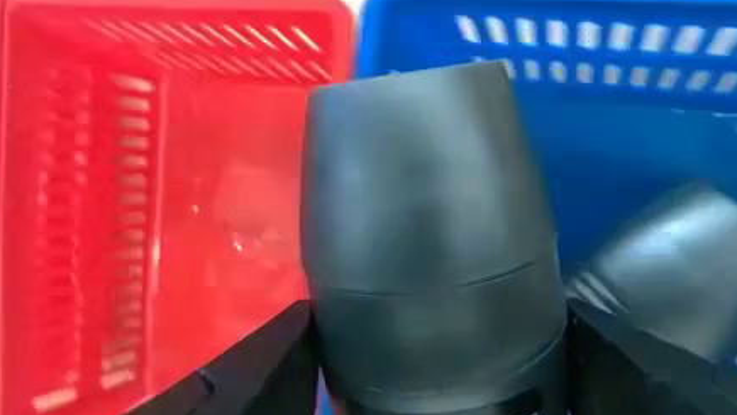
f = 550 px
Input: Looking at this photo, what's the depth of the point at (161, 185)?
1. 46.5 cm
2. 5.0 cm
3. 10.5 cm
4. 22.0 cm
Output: 4. 22.0 cm
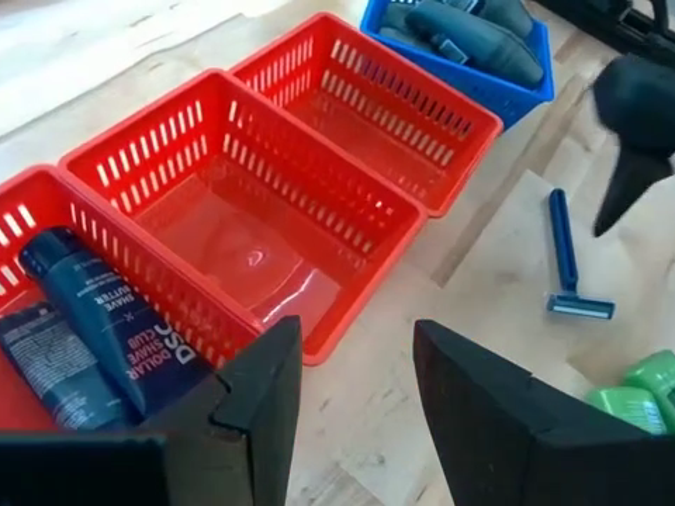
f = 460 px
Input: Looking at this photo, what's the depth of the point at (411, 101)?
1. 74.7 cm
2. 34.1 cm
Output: 2. 34.1 cm
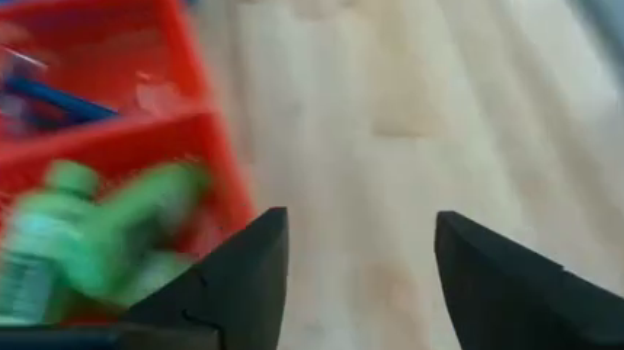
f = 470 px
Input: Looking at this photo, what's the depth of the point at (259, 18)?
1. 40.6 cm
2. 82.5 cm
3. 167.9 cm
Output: 1. 40.6 cm
